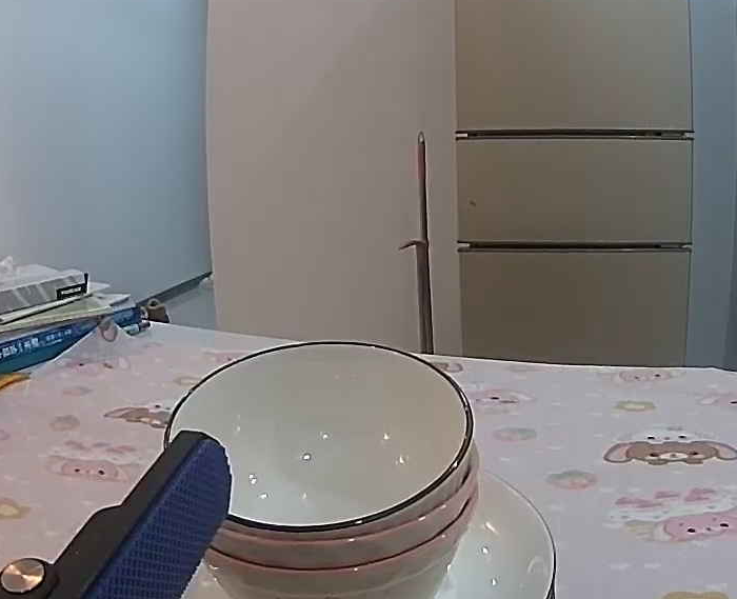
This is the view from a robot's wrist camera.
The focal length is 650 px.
Is it the spot at pixel [7, 285] or the spot at pixel [723, 102] that's closer to the camera?
The spot at pixel [7, 285].

Are the camera and the spot at pixel [474, 124] separated by more than 10 ft? True or false?
False.

What is the depth value of the spot at pixel [243, 295] in feet?
7.1 ft.

